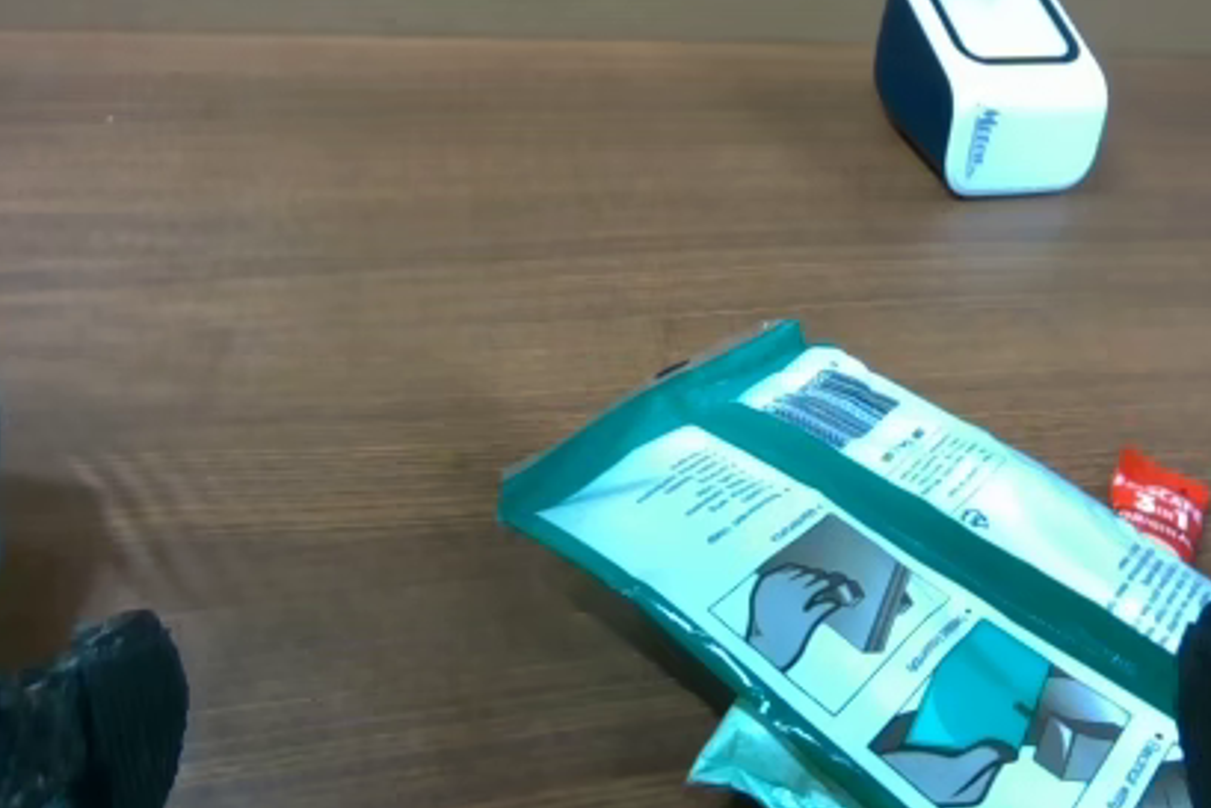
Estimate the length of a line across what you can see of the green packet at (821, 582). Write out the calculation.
Physical size ~ 16.8 cm
Opposite edges: (592, 423), (1139, 803)
Size in the image = sqrt((1139 - 592)**2 + (803 - 423)**2) = 666 px
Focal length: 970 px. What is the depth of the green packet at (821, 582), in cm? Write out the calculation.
Depth = focal length * physical size / size in the image = 970 * 16.8 / 666 = 24.5 cm
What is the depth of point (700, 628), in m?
0.232
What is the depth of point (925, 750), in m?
0.208
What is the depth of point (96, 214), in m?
0.416
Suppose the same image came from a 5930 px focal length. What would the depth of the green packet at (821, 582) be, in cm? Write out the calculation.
Depth = focal length * physical size / size in the image = 5930 * 16.8 / 666 = 149.6 cm
